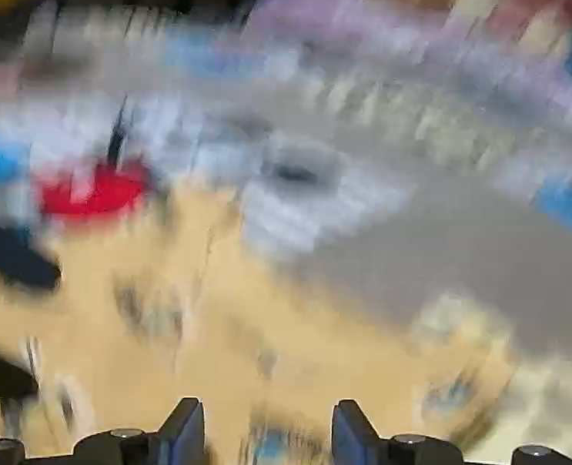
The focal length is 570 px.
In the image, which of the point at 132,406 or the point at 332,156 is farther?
the point at 332,156

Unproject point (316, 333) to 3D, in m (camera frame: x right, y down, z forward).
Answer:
(0.012, 0.042, 0.235)

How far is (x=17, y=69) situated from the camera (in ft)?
1.746

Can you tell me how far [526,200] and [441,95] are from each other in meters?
0.465

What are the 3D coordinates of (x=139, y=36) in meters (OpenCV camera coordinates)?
(-0.248, -0.339, 0.926)

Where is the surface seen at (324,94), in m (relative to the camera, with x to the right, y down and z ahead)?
(0.050, -0.180, 0.734)

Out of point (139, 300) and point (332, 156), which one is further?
point (332, 156)

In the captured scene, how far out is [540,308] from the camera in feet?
1.083

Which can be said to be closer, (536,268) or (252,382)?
(252,382)

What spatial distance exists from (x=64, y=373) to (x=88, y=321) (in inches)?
1.21

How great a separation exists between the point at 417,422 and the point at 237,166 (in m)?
0.274

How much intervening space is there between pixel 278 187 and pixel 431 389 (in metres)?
0.222

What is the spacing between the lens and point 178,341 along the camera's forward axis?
0.216 m

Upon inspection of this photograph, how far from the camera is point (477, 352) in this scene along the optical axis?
24.2 cm

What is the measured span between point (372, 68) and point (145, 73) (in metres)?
0.497

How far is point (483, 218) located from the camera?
0.443m

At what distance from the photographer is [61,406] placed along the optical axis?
17.3 cm

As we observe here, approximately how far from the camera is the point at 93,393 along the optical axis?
18.2cm

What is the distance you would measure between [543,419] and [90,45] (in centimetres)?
79.8

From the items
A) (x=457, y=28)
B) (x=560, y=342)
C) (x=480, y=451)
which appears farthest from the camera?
(x=457, y=28)

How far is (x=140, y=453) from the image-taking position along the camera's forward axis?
94 mm

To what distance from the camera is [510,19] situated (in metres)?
1.180

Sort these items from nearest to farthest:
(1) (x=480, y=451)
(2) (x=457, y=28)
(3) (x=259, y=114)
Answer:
(1) (x=480, y=451) → (3) (x=259, y=114) → (2) (x=457, y=28)
